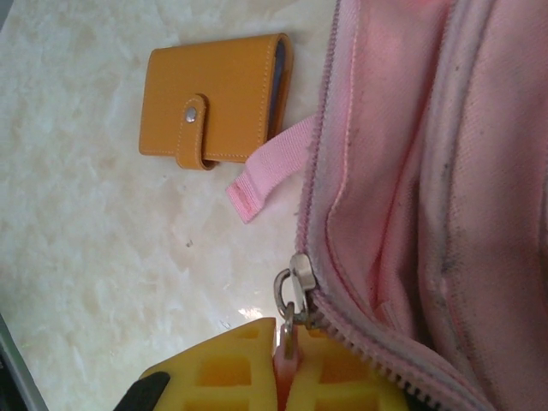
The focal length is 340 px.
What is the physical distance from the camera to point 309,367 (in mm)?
67

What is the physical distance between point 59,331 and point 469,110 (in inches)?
12.82

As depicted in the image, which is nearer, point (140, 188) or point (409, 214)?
point (409, 214)

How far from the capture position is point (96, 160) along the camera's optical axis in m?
0.28

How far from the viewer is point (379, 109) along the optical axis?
12.0 cm

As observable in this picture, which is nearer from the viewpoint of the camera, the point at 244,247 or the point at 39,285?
the point at 244,247

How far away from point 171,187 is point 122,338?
0.381ft

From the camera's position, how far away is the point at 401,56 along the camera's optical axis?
0.393 ft

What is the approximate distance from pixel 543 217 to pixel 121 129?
0.890ft

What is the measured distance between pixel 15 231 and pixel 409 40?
0.38 metres

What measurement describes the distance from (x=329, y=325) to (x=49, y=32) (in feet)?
1.34

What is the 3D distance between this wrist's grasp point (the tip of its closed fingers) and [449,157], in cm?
8.4

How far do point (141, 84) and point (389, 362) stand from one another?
26.6 centimetres

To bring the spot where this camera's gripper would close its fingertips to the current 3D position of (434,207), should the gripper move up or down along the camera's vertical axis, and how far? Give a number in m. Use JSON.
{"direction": "up", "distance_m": 0.036}

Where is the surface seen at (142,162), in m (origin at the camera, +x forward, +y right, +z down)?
(0.252, -0.099, -0.035)

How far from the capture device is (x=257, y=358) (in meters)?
0.07

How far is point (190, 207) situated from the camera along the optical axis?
0.23 meters

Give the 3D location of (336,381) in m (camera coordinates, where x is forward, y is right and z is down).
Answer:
(0.064, 0.012, 0.033)

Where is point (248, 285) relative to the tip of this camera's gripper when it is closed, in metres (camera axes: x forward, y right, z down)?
(0.105, -0.016, 0.010)

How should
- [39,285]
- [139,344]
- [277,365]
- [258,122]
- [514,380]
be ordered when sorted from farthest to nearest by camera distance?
[39,285] > [139,344] > [258,122] > [514,380] > [277,365]

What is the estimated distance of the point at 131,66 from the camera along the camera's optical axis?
0.27 m

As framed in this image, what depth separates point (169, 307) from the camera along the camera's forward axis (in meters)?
0.23

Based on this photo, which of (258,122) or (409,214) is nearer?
(409,214)

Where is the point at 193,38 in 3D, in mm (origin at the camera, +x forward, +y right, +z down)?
(240, -57, -122)

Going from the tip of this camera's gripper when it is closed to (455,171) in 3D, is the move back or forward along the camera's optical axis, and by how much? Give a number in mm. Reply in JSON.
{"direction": "forward", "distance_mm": 23}

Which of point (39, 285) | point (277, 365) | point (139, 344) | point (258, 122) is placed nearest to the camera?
point (277, 365)

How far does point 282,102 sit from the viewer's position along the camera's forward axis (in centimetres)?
19.5
